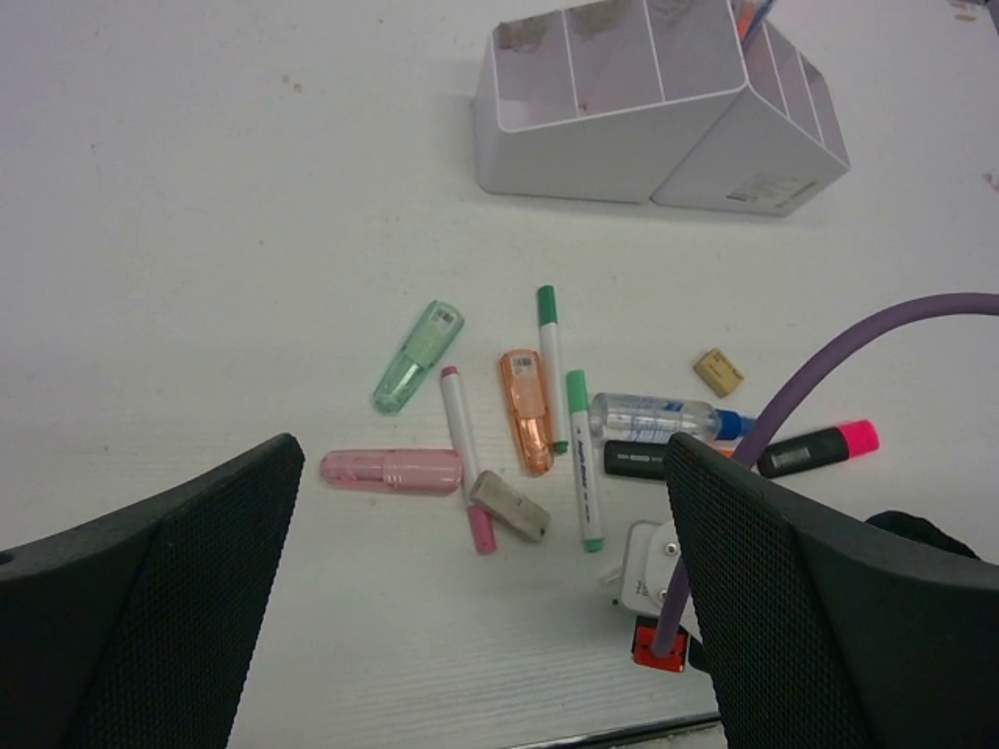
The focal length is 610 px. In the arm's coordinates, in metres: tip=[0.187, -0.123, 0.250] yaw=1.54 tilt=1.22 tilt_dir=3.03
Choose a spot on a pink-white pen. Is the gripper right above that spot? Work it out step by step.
Pink-white pen: at (456, 406)
Spot straight below the gripper: (397, 559)
Gap right in the image ~ 0.031 m
Gap up in the image ~ 0.097 m
Image right, in the arm's axes = (cos(yaw), sin(yaw)) = (cos(1.54), sin(1.54)) = (0.031, 1.000)
Image up, in the arm's axes = (-sin(yaw), cos(yaw)) = (-1.000, 0.031)
Move = gap right * image right + gap up * image up = 0.031 * (0.031, 1.000) + 0.097 * (-1.000, 0.031) = (-0.096, 0.034) m
Goal = tip + move = (0.187, -0.123) + (-0.096, 0.034) = (0.091, -0.089) m
Length of the move = sqrt((-0.096)**2 + 0.034**2) = 0.102 m
Lined up (within 0.02 m)? 0.102 >= 0.02, so no
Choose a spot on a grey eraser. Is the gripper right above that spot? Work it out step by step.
Grey eraser: at (494, 495)
Spot straight below the gripper: (397, 559)
Gap right in the image ~ 0.055 m
Gap up in the image ~ 0.038 m
Image right, in the arm's axes = (cos(yaw), sin(yaw)) = (cos(1.54), sin(1.54)) = (0.031, 1.000)
Image up, in the arm's axes = (-sin(yaw), cos(yaw)) = (-1.000, 0.031)
Move = gap right * image right + gap up * image up = 0.055 * (0.031, 1.000) + 0.038 * (-1.000, 0.031) = (-0.036, 0.056) m
Goal = tip + move = (0.187, -0.123) + (-0.036, 0.056) = (0.151, -0.067) m
Length of the move = sqrt((-0.036)**2 + 0.056**2) = 0.067 m
Lined up (within 0.02 m)? 0.067 >= 0.02, so no
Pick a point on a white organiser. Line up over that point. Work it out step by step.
White organiser: at (612, 100)
Spot straight below the gripper: (397, 559)
Gap right in the image ~ 0.115 m
Gap up in the image ~ 0.290 m
Image right, in the arm's axes = (cos(yaw), sin(yaw)) = (cos(1.54), sin(1.54)) = (0.031, 1.000)
Image up, in the arm's axes = (-sin(yaw), cos(yaw)) = (-1.000, 0.031)
Move = gap right * image right + gap up * image up = 0.115 * (0.031, 1.000) + 0.290 * (-1.000, 0.031) = (-0.286, 0.124) m
Goal = tip + move = (0.187, -0.123) + (-0.286, 0.124) = (-0.099, 0.001) m
Length of the move = sqrt((-0.286)**2 + 0.124**2) = 0.312 m
Lined up already (within 0.02 m)? 0.312 >= 0.02, so no
